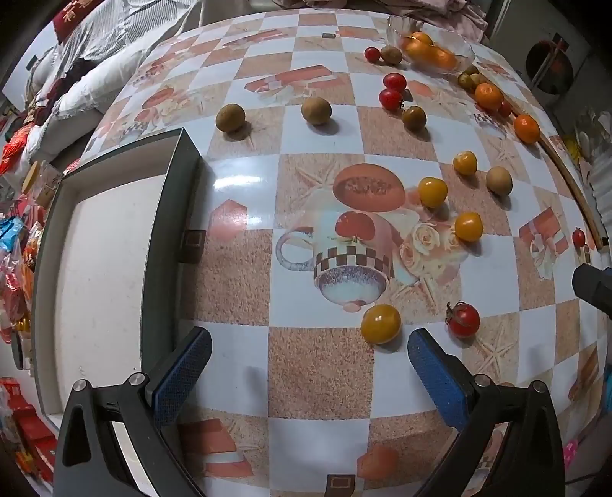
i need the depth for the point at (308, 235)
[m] About 0.155 metres from the camera.
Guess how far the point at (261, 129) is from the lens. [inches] It's about 7.1 inches away.
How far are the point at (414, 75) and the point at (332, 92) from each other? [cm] I get 11.9 centimetres.
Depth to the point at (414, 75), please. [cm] The depth is 19.8 centimetres.
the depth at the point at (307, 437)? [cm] The camera is 12.4 centimetres from the point at (307, 437).
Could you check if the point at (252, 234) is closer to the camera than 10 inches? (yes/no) Yes.
